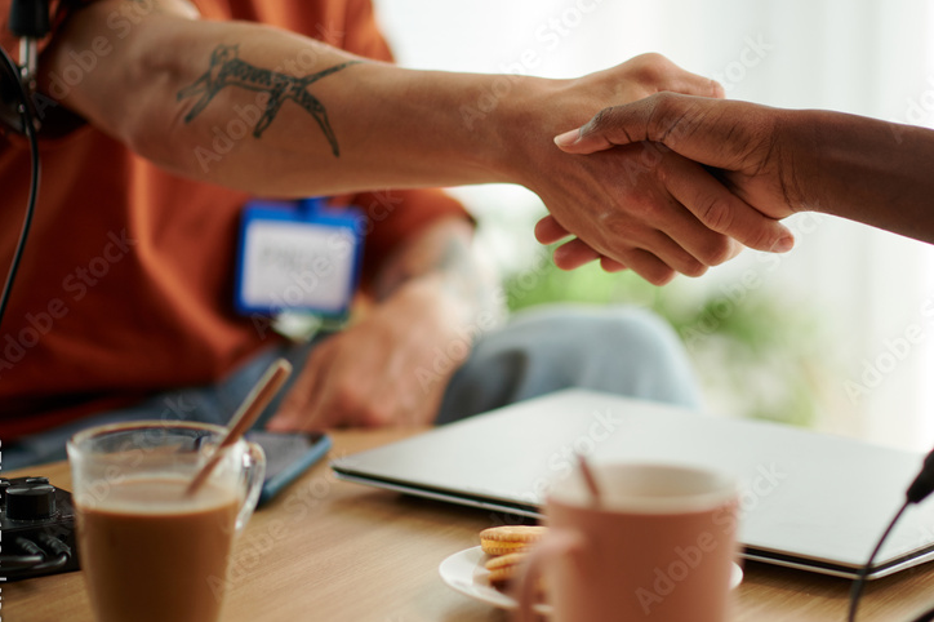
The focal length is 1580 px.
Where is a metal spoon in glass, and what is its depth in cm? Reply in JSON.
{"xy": [244, 418], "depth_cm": 64.4}
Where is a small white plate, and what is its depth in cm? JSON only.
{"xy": [477, 586], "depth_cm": 70.2}
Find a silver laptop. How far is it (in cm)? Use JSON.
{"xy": [765, 457], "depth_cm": 89.5}
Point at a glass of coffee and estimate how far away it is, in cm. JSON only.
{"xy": [158, 531], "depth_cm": 64.9}
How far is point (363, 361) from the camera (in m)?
1.302
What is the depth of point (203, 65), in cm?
107.1
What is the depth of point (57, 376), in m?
1.263
